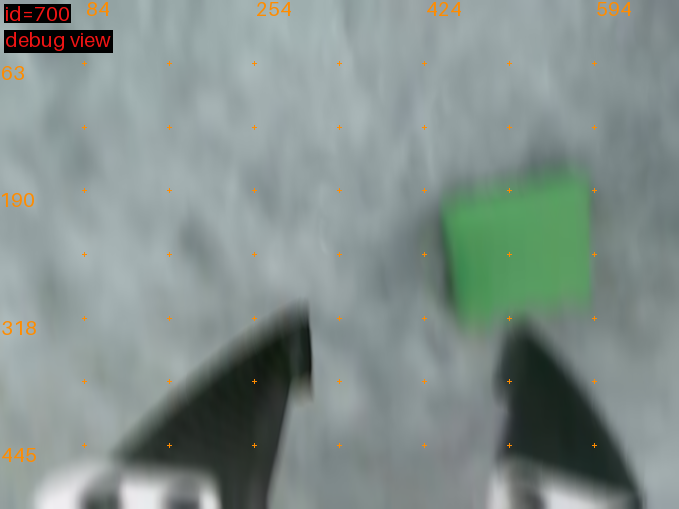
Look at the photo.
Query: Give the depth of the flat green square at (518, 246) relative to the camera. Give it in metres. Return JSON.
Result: {"answer_m": 0.130}
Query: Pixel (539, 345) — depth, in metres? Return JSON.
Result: {"answer_m": 0.115}
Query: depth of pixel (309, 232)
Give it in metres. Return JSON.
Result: {"answer_m": 0.138}
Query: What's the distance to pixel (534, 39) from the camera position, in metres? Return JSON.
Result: {"answer_m": 0.121}
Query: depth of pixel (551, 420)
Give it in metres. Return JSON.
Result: {"answer_m": 0.091}
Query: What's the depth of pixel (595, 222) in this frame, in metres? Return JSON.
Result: {"answer_m": 0.139}
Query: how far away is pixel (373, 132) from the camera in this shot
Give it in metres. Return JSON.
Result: {"answer_m": 0.128}
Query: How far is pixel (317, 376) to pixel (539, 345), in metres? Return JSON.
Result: {"answer_m": 0.073}
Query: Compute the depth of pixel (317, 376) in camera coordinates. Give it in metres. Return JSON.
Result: {"answer_m": 0.157}
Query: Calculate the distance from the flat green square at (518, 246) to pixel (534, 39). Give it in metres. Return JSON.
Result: {"answer_m": 0.053}
